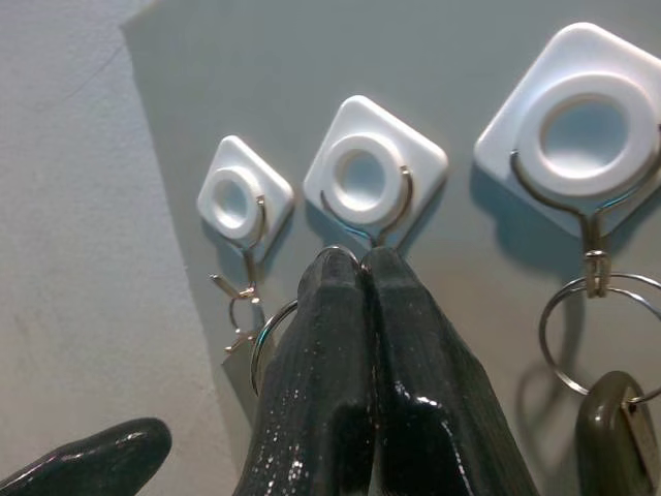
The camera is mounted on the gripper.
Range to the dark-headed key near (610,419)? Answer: 8.9 centimeters
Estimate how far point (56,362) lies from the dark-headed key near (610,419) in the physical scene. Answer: 35.9 centimeters
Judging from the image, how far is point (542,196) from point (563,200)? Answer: 0.5 centimeters
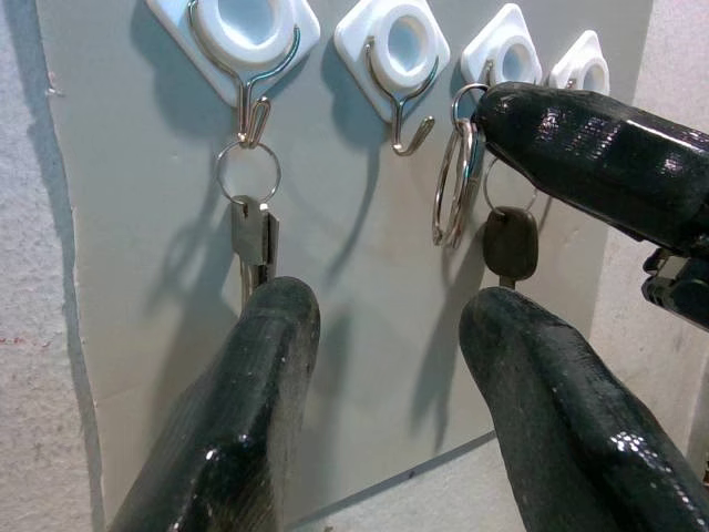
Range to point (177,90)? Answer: 13.3 centimeters
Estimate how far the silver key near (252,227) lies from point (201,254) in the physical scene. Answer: 2.2 centimeters
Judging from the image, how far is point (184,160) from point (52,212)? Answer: 3.8 centimeters
